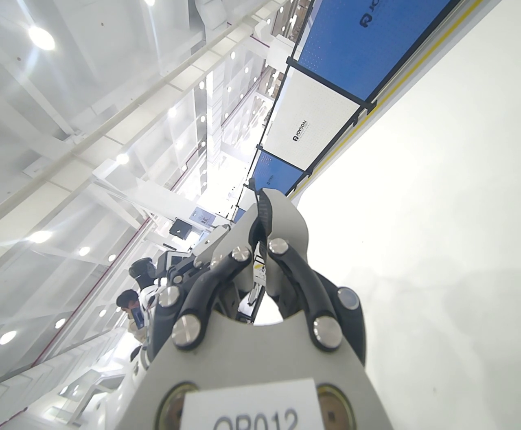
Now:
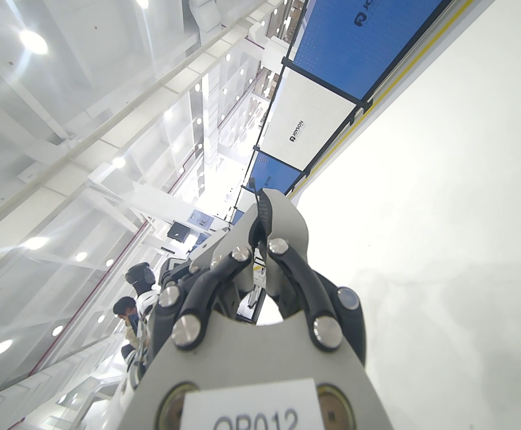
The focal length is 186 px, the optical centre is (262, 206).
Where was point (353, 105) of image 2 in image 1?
[357, 106]
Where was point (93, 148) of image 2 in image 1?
[97, 144]
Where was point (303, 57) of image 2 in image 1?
[308, 57]
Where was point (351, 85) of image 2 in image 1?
[355, 86]
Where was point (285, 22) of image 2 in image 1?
[290, 20]
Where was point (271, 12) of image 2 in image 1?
[277, 10]
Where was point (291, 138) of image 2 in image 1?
[294, 138]
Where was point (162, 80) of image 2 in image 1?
[166, 77]
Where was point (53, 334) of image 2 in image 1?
[56, 326]
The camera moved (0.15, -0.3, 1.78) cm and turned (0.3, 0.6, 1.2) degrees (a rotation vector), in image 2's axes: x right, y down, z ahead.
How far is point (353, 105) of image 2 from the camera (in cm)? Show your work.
Same point in image 1: (357, 106)
Lens distortion: small
With the camera's turn undone = (357, 106) rotated by (-0.3, -0.6, -1.2) degrees = (352, 106)
Shift in x = 352 − 353 = -1 px, too small to triangulate
Depth by eye ≈ 220.0 cm
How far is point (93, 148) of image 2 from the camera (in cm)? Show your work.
Same point in image 1: (97, 144)
Lens distortion: too large to triangulate
Depth by eye ≈ 516.7 cm
